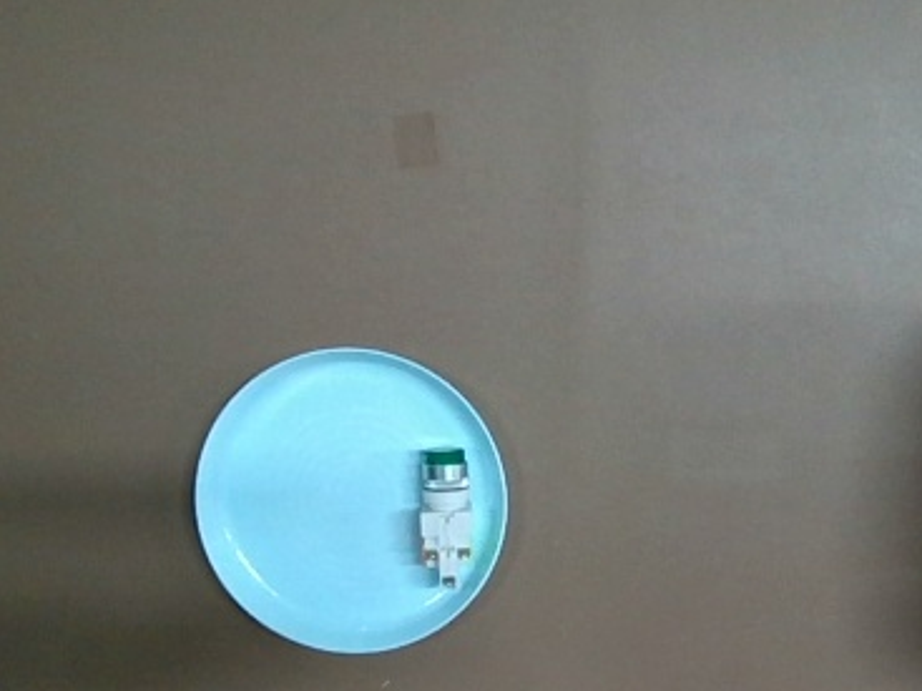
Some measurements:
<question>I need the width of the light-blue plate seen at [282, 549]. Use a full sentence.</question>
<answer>The span of the light-blue plate seen at [282, 549] from edge to edge is 0.188m.</answer>
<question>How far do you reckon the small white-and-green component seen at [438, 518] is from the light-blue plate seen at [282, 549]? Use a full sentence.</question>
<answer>The distance separating the small white-and-green component seen at [438, 518] and the light-blue plate seen at [282, 549] is roughly 0.104m.</answer>
